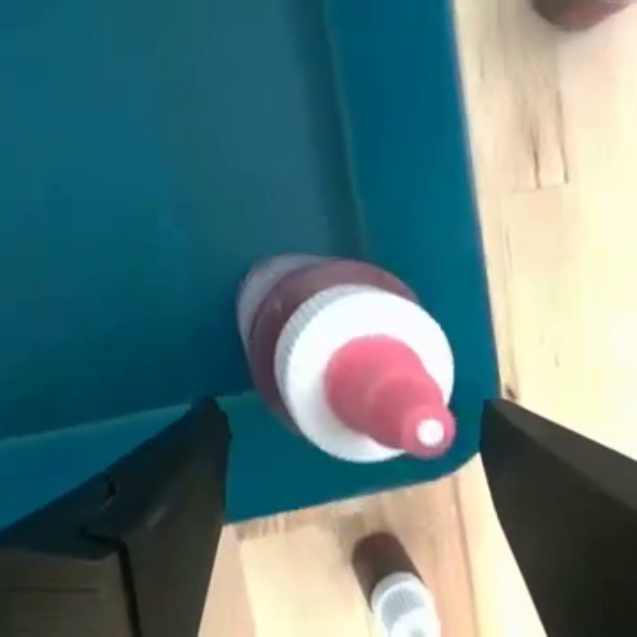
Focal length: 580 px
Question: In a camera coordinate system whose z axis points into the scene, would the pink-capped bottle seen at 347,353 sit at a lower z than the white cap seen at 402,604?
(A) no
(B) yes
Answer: B

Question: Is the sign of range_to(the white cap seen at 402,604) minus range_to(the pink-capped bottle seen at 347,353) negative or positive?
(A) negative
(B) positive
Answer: B

